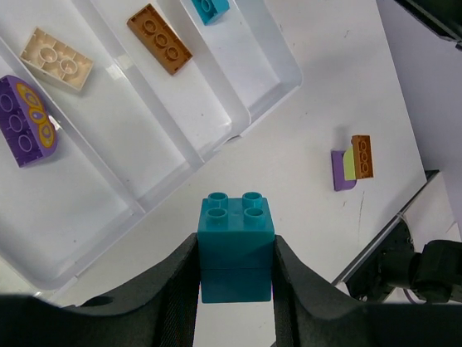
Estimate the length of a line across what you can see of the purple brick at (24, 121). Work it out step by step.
True size ≈ 6.2 cm
Edge pixels: (2, 78), (42, 157)
Apparent size = √((42 - 2)² + (157 - 78)²) = 89 px
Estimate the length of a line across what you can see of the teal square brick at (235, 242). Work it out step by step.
True size ≈ 4.9 cm
Edge pixels: (235, 198), (237, 302)
Apparent size = √((237 - 235)² + (302 - 198)²) = 104 px
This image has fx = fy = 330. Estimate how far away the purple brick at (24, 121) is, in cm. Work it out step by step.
Depth = focal length × true size / apparent size = 330 × 6.2 / 89 = 23.0 cm
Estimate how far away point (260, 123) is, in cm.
42.3
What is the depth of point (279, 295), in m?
0.110
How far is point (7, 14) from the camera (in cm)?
26.4
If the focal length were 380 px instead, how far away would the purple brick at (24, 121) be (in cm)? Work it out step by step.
Depth = focal length × true size / apparent size = 380 × 6.2 / 89 = 26.5 cm
